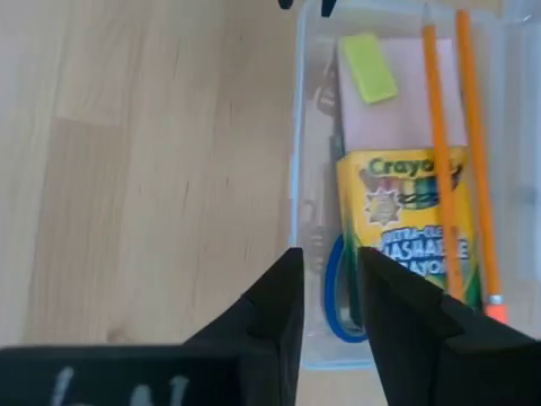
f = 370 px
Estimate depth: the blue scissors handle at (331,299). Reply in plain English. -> The blue scissors handle at (331,299) sits about 0.224 m away.
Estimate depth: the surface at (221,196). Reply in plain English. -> The surface at (221,196) sits about 0.230 m away.
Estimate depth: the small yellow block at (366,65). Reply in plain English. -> The small yellow block at (366,65) sits about 0.229 m away.
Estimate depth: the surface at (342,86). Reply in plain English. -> The surface at (342,86) sits about 0.234 m away.
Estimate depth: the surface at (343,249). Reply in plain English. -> The surface at (343,249) sits about 0.224 m away.
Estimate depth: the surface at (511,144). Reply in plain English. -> The surface at (511,144) sits about 0.243 m away.
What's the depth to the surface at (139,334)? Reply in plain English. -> About 0.223 m.
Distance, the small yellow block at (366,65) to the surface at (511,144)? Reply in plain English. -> They're about 0.118 m apart.
